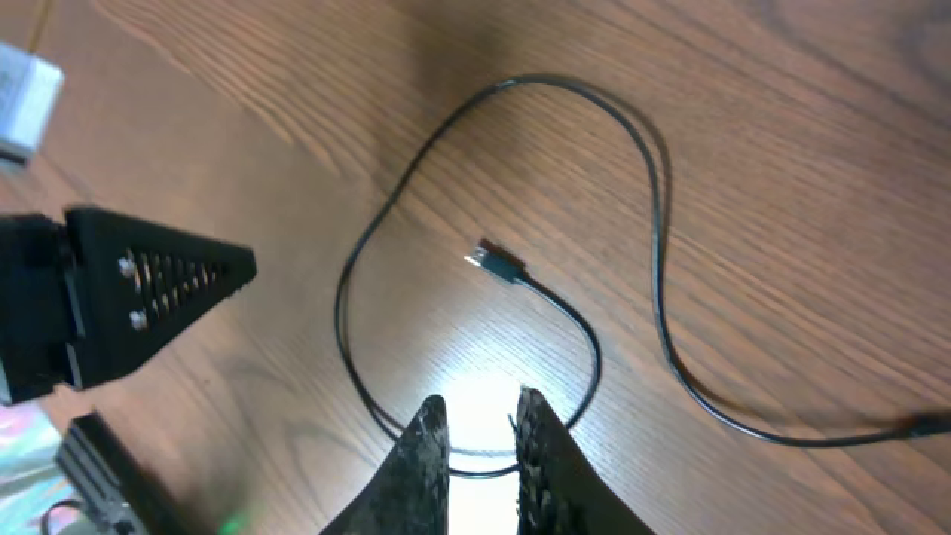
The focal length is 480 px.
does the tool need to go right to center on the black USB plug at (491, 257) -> yep
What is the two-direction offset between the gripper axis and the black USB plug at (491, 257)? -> right by 13 mm; down by 69 mm
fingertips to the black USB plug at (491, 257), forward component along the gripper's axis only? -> about 249 mm
